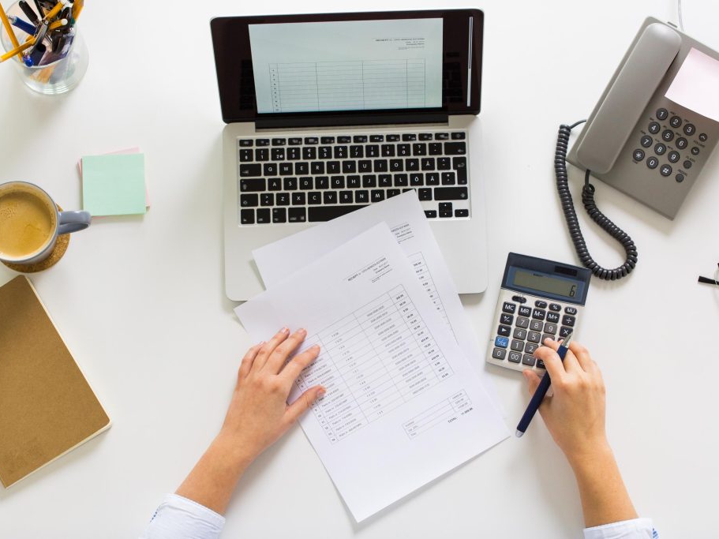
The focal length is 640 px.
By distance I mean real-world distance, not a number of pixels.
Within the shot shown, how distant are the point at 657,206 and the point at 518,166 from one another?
0.66 feet

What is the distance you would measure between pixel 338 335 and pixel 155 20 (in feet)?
1.80

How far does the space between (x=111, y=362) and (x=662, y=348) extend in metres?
0.78

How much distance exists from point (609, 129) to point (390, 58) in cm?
32

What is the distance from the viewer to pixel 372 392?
2.92 ft

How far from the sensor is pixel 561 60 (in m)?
0.95

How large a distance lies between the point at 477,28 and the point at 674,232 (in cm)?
40

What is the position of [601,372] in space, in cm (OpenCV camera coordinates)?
(34, 14, 89)

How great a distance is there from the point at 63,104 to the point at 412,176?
53cm

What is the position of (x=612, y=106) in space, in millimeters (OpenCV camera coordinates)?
(351, -226, 881)

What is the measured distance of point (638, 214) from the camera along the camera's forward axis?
915 mm

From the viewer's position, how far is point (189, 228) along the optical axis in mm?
921

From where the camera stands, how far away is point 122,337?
91 centimetres

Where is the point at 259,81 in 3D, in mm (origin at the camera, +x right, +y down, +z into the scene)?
(-137, -257, 869)

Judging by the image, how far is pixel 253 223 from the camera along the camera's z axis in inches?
35.6

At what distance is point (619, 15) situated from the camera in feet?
3.12

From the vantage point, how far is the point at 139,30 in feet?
3.14

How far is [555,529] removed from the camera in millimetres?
870
